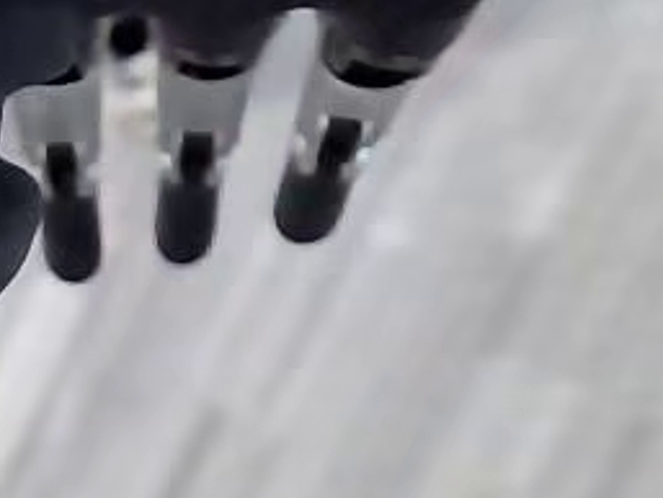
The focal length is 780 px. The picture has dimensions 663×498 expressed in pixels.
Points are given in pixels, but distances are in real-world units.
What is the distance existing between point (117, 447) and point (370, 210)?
321 mm

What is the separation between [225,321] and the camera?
0.720 m

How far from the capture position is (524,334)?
651 mm

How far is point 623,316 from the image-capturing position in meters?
0.639

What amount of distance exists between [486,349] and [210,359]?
0.237 m

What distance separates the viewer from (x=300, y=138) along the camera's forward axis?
0.154 meters

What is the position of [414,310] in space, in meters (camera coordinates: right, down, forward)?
(0.066, 0.053, 0.678)

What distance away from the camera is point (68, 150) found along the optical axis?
148 millimetres

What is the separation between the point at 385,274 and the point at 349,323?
5.1cm

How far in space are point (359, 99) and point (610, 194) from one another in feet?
1.853

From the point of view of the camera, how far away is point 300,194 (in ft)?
0.576

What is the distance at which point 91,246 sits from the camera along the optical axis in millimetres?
172

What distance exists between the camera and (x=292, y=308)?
708 millimetres

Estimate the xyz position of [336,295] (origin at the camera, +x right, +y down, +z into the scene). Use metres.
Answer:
(0.004, 0.041, 0.700)

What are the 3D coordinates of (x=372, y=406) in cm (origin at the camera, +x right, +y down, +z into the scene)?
(3.5, 13.1, 66.3)

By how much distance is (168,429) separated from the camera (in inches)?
27.73
